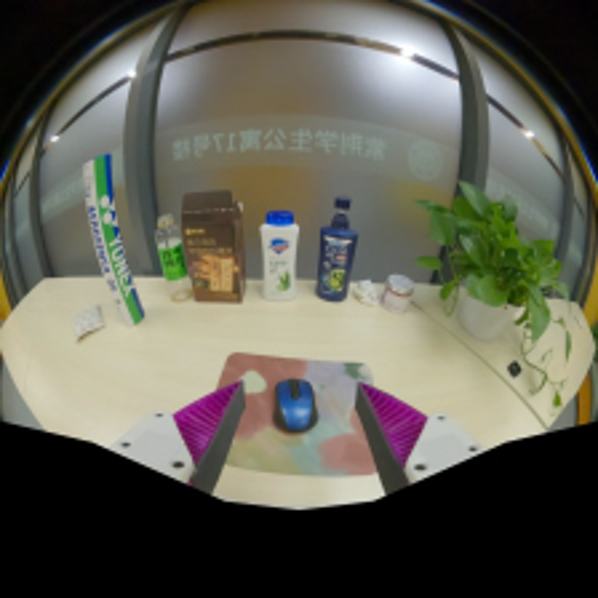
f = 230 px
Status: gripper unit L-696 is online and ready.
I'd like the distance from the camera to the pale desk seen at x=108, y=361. 347 mm
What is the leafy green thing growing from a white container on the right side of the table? A potted plant
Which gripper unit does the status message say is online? L-696
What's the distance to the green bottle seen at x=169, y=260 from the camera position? 462 mm
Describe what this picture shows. A gripper with two purple-sided fingers reaches toward a blue computer mouse on a colourful mat, with bottles, a box, a tall tube and a potted plant along the back of a pale table.
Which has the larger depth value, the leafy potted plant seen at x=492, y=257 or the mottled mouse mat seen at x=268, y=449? The leafy potted plant
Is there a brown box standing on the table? Yes, a brown box stands near the back of the table.
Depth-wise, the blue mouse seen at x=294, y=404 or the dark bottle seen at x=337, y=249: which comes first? The blue mouse
